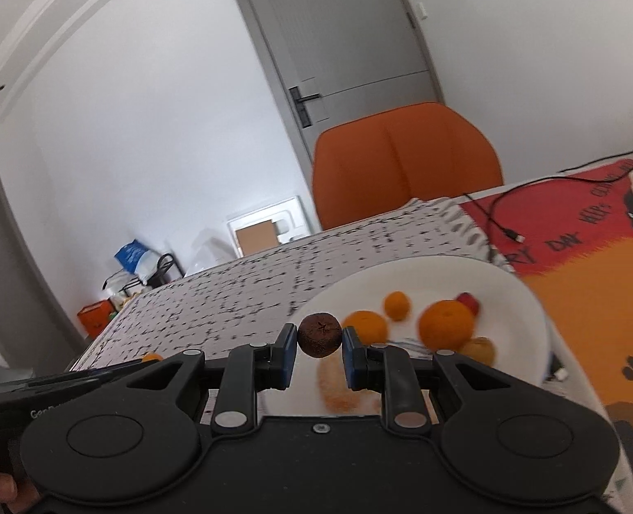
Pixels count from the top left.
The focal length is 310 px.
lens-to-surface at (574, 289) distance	0.20 m
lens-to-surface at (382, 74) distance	1.38 m
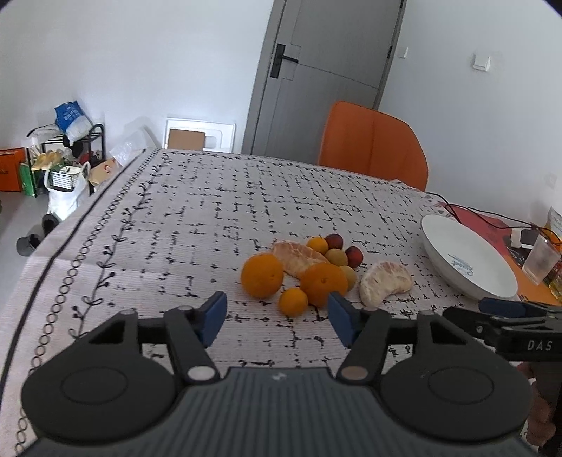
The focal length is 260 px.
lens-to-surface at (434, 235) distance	0.37 m
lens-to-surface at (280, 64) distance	1.37 m
